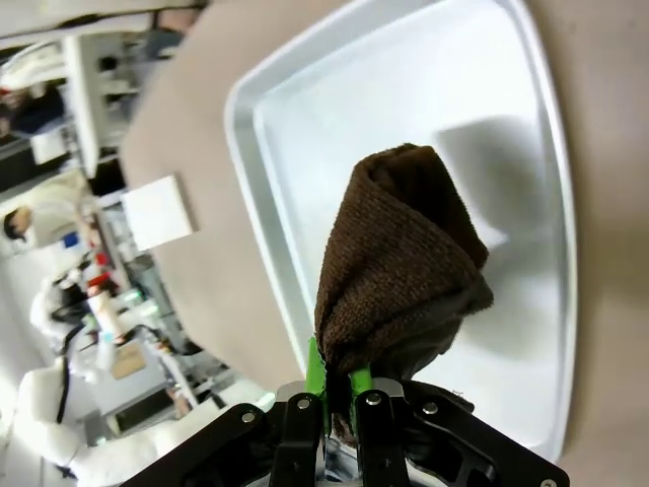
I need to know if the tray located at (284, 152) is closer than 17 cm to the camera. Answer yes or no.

no

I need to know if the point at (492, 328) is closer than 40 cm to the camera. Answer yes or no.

yes

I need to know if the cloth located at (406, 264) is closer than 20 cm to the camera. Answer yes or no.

yes

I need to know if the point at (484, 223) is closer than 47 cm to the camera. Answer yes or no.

yes

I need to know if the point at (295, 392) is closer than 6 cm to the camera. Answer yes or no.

no

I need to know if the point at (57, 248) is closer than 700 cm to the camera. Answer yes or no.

yes

